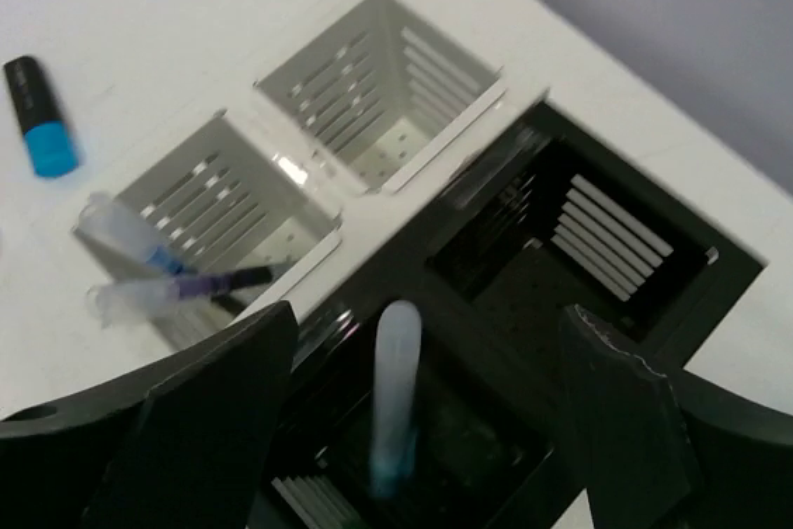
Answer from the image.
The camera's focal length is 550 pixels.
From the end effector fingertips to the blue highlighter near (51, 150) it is 13.5 in.
